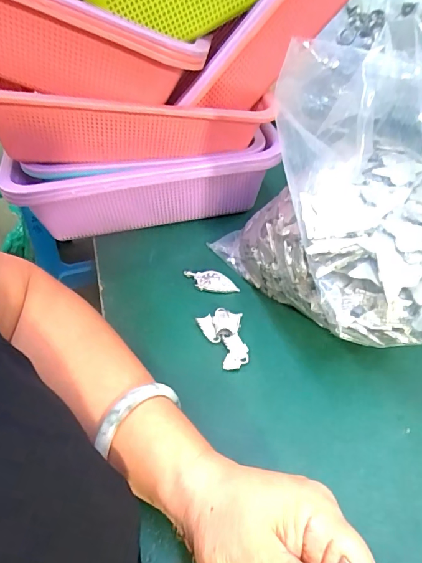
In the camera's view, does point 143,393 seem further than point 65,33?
No

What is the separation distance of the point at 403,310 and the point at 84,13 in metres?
0.313

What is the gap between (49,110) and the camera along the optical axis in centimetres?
35.1

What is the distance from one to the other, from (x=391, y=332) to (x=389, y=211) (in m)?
0.089

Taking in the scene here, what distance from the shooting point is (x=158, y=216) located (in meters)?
0.462

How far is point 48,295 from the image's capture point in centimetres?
29.2

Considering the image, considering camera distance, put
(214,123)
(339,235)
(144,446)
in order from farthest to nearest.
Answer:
1. (214,123)
2. (339,235)
3. (144,446)

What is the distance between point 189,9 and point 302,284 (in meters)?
0.245

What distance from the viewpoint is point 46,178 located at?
0.403 m

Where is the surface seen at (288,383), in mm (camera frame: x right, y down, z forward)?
(63, 83, 324)

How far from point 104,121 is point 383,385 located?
335 mm

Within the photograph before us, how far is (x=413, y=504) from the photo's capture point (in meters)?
0.257

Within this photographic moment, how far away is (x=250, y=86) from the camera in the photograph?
409 millimetres

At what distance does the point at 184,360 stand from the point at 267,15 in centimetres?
32.3

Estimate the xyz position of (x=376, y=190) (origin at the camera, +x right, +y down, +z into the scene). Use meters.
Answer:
(0.130, -0.071, 0.313)

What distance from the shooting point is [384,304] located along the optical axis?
0.874 ft

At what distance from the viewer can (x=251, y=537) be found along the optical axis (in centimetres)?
18.6

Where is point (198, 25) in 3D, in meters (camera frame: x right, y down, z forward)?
(-0.011, -0.224, 0.347)

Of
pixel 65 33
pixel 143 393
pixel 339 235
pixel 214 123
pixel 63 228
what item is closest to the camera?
pixel 143 393

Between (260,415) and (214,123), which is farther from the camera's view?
(214,123)

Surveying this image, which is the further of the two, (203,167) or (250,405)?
(203,167)

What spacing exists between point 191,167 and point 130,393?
9.75 inches

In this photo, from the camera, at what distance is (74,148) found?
393 millimetres
